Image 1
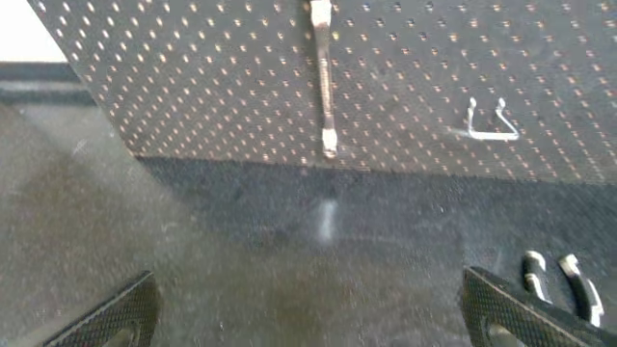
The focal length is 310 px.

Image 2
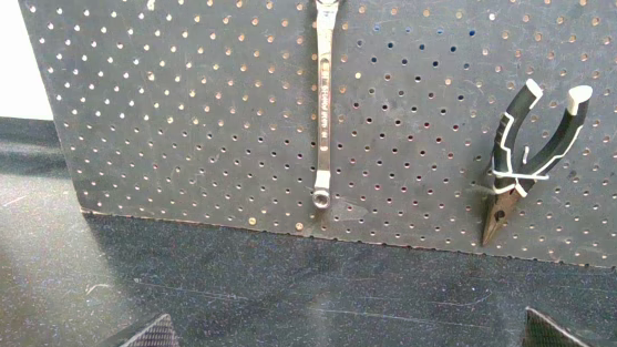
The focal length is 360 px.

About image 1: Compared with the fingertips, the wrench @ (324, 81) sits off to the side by 0.7 centimetres right.
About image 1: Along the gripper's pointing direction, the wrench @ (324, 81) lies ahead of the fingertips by 25.8 centimetres.
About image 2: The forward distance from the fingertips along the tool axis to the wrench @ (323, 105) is 25.2 centimetres.
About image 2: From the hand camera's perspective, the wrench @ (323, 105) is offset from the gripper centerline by 0.7 centimetres up.
